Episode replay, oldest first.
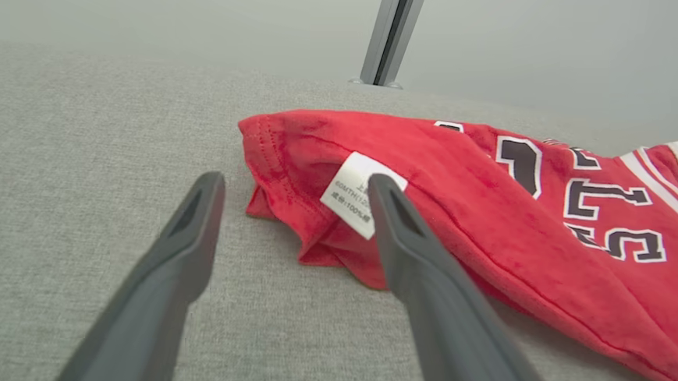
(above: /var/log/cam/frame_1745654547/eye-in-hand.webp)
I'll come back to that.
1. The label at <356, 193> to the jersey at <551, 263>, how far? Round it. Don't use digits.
ten centimetres
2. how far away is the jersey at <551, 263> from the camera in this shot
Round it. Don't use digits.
eighteen centimetres
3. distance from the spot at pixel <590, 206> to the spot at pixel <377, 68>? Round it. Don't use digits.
fifty-three centimetres
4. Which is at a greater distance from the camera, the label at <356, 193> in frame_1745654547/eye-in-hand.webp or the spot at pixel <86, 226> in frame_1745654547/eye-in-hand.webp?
the spot at pixel <86, 226> in frame_1745654547/eye-in-hand.webp
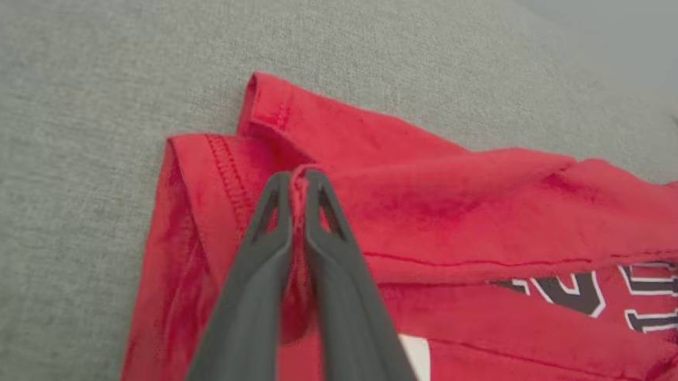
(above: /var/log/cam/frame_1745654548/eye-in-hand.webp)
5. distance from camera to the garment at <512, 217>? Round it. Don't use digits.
nineteen centimetres
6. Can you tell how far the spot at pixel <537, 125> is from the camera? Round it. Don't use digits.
twenty-six centimetres
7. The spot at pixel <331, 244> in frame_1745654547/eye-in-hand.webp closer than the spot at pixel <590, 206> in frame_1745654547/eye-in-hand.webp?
yes
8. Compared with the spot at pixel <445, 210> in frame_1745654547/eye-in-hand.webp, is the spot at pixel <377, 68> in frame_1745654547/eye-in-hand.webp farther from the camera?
yes
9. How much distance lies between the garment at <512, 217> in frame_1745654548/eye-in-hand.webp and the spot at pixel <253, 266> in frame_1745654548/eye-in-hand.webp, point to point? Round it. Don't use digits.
sixteen centimetres
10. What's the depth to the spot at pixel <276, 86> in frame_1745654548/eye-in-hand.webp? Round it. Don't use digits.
sixteen centimetres
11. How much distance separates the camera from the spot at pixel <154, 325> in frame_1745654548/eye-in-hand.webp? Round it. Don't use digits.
eleven centimetres
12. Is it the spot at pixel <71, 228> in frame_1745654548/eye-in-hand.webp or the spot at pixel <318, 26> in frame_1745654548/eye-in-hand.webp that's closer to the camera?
the spot at pixel <71, 228> in frame_1745654548/eye-in-hand.webp
